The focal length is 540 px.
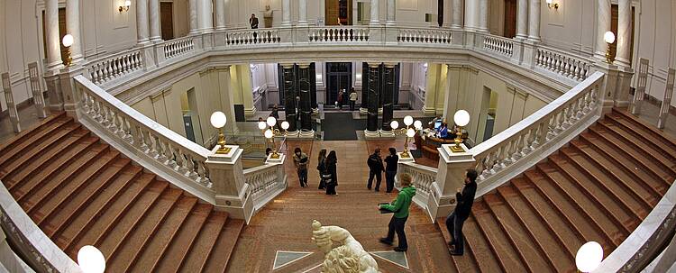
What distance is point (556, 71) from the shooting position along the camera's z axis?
12195 mm

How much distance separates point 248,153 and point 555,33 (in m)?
10.2

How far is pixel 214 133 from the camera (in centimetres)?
1908

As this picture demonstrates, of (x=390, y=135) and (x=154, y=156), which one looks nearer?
(x=154, y=156)

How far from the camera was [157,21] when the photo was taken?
1449 centimetres

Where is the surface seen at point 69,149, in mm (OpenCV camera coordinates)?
(-4193, 197, 8391)

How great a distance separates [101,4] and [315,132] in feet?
27.4

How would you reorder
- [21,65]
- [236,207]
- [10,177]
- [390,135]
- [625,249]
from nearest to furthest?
[625,249]
[10,177]
[236,207]
[21,65]
[390,135]

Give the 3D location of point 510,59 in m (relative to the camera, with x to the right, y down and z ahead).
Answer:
(4.70, -2.11, 14.60)

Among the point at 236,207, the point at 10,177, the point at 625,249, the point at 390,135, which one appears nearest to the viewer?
the point at 625,249

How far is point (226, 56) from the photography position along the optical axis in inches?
707

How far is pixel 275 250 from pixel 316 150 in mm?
10254

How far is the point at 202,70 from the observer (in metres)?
17.6

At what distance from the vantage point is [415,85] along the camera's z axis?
25.8 meters

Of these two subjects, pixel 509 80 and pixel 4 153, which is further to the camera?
pixel 509 80

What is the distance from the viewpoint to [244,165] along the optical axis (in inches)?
565

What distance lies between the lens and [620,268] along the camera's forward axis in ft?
17.4

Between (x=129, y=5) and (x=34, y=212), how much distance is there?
487 inches

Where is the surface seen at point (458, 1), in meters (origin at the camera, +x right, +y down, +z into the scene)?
(4.29, -4.82, 19.14)

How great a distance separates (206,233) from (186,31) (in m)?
15.8

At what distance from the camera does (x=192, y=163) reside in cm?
856

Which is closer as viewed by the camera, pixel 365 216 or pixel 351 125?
pixel 365 216

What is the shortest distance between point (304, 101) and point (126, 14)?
21.6ft
